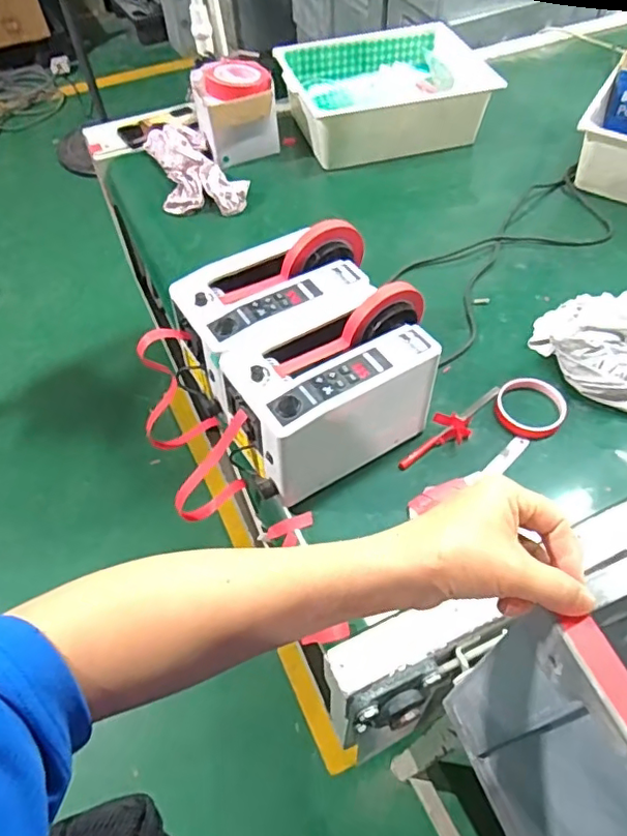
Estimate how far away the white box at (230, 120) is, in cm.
109.6
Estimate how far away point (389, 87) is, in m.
1.103
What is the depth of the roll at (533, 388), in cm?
74.8
